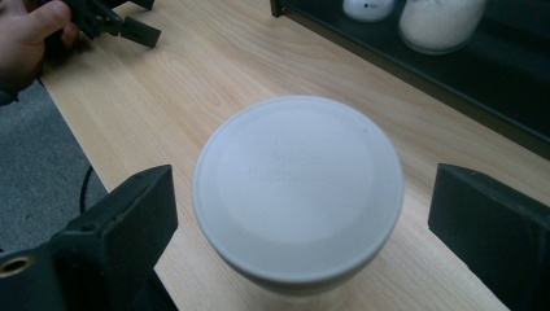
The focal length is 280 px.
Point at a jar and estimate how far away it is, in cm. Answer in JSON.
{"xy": [297, 195], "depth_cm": 7.1}
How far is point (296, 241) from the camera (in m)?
0.065
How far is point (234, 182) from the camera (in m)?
0.076
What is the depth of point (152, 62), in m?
0.322
